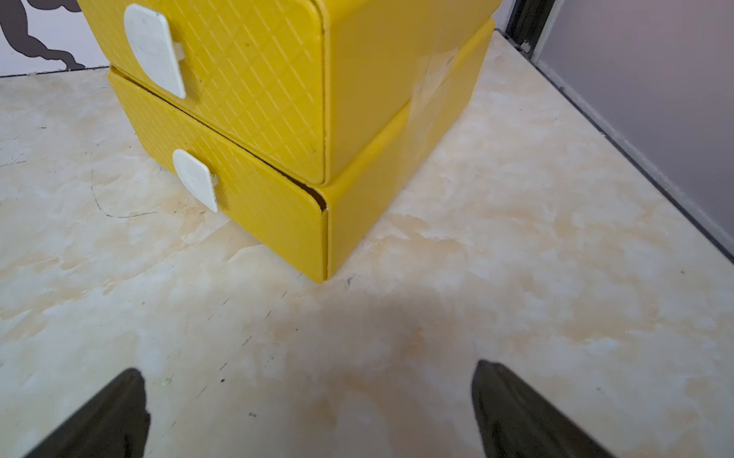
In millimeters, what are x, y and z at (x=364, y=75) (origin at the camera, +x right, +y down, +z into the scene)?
(-2, -52, 122)

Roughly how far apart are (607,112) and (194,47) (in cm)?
41.0

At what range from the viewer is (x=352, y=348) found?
0.621 feet

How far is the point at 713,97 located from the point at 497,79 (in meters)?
0.15

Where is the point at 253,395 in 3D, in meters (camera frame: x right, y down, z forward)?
(-0.057, 0.076, 0.171)

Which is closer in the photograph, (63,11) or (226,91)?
(226,91)

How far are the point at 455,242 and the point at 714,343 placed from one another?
13.0 cm

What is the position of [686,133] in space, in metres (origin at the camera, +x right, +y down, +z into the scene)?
(0.262, -0.077, 0.327)

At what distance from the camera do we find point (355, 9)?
9.9 cm

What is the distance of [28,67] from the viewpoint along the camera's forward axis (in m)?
0.34

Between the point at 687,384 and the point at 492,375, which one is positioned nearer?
the point at 492,375

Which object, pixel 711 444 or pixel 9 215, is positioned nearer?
pixel 711 444

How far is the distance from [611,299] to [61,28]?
21.92 inches

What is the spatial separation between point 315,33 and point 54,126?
12.86 inches

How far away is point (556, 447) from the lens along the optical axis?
0.267 ft

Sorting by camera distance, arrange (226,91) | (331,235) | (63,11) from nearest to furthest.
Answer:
(226,91)
(331,235)
(63,11)

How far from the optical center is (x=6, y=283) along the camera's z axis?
0.602 feet

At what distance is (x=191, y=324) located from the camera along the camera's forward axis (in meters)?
0.18

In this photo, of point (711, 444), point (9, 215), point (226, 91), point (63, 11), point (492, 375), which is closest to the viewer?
point (492, 375)

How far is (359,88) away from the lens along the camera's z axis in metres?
0.12

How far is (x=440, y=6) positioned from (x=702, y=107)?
0.28 meters

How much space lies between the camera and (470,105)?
0.32 m

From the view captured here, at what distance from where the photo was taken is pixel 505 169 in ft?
0.91
